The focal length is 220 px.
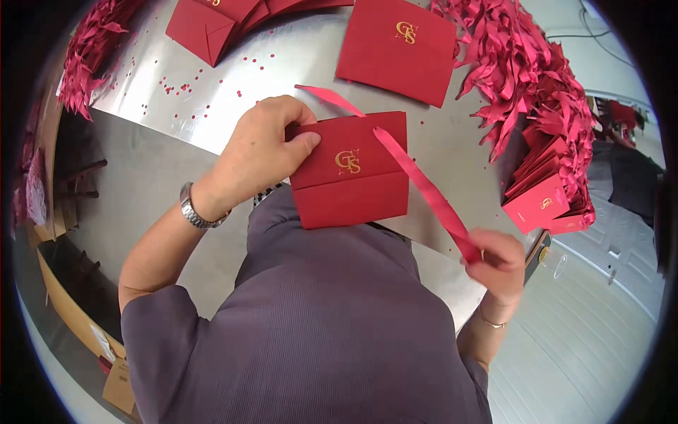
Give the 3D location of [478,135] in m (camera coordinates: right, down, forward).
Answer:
(0.219, -0.142, 0.277)

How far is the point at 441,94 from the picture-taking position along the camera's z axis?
0.22 m

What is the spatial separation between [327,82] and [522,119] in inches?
15.41

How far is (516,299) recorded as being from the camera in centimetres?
20.3

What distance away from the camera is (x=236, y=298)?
18.3cm

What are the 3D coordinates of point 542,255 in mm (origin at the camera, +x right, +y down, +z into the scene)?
(555, 90, 401)

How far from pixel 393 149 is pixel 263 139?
127 mm

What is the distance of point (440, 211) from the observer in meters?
0.21

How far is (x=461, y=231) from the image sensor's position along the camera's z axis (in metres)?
0.20

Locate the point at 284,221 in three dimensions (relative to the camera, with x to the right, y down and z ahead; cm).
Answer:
(-8.2, -0.2, 30.0)

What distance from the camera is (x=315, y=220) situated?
0.895ft

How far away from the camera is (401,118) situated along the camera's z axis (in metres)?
0.21

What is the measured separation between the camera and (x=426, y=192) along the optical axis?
8.11 inches

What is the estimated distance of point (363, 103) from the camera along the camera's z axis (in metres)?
0.25
